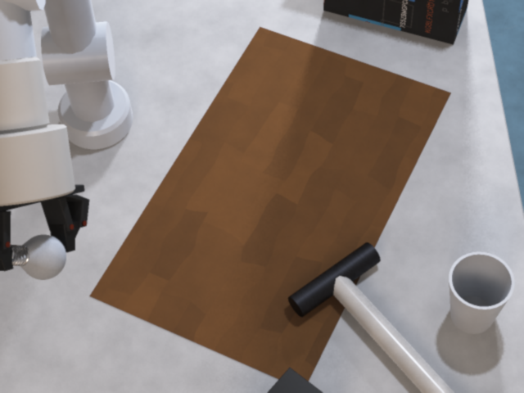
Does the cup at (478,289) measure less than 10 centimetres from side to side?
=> Yes
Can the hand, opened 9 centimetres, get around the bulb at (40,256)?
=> Yes
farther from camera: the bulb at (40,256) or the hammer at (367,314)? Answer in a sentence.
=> Out of the bulb at (40,256) and the hammer at (367,314), the one further from the camera is the hammer.
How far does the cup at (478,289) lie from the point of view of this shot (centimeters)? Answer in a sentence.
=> The estimated depth of the cup at (478,289) from the camera is 118.6 centimetres.
